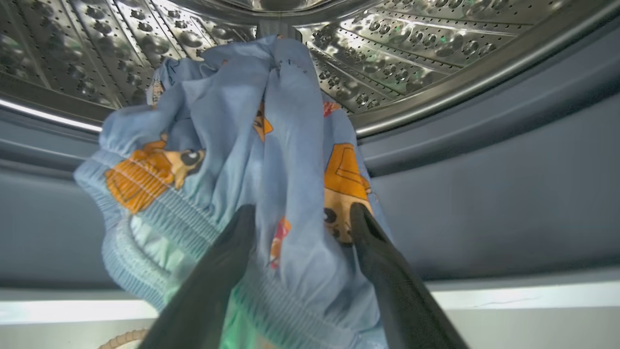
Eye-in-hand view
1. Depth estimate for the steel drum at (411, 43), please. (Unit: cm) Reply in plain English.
Around 34.3 centimeters.
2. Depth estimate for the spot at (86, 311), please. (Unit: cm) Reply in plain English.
Around 15.8 centimeters.
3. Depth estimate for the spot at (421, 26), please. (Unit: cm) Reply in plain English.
Around 33.9 centimeters.
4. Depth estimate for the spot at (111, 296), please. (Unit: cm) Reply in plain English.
Around 15.9 centimeters.
